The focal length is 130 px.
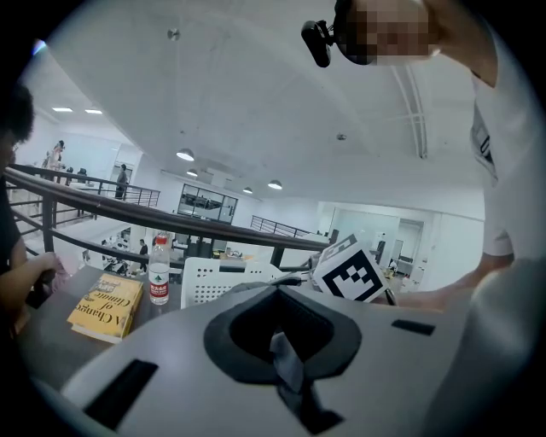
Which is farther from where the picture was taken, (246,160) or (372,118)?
(246,160)

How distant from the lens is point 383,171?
259.1 centimetres

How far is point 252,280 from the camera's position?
0.369 m

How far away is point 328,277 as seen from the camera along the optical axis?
0.391ft

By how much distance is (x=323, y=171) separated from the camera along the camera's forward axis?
3.854 metres

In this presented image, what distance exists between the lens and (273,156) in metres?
3.967

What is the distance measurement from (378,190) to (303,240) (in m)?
3.219

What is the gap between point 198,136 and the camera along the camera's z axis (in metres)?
3.281

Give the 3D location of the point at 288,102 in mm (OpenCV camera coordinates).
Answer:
(293, -2338, 2025)

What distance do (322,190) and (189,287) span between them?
14.045 ft

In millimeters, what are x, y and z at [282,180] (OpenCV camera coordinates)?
(367, -1667, 5227)

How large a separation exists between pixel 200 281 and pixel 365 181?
3.955 m

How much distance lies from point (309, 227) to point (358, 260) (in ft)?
14.963

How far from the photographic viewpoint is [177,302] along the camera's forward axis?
12.88 inches

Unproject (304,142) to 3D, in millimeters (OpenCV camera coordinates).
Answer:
(792, -2063, 3038)

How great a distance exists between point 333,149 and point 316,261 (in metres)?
3.731

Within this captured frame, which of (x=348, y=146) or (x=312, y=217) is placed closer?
(x=348, y=146)

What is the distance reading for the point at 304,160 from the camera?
382.4 centimetres

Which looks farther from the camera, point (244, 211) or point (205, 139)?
point (244, 211)

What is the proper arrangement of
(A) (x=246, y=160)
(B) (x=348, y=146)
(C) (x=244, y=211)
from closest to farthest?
1. (B) (x=348, y=146)
2. (A) (x=246, y=160)
3. (C) (x=244, y=211)

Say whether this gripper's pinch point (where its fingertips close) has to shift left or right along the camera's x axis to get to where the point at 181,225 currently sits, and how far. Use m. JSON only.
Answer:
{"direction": "left", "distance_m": 0.403}

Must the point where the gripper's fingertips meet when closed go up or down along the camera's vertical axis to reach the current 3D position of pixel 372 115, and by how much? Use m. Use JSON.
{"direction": "up", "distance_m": 2.042}

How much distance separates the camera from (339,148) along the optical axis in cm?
285.5

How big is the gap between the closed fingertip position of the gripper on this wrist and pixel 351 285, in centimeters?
7.2

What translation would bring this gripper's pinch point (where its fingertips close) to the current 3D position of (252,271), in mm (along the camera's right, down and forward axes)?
(-72, 104, 264)

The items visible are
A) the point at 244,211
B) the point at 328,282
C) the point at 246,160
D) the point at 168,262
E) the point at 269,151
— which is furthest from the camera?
the point at 244,211

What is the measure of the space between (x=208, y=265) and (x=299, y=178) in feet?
15.599
